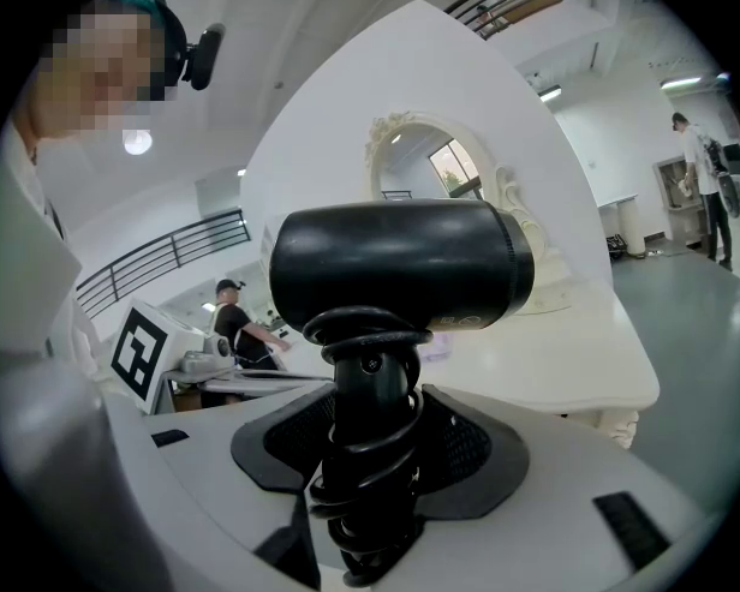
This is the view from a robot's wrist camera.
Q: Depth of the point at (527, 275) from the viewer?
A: 8.0 cm
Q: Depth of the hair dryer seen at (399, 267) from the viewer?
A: 8.6 cm
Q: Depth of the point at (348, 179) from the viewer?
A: 86.0 cm
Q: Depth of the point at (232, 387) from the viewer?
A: 10.6 cm
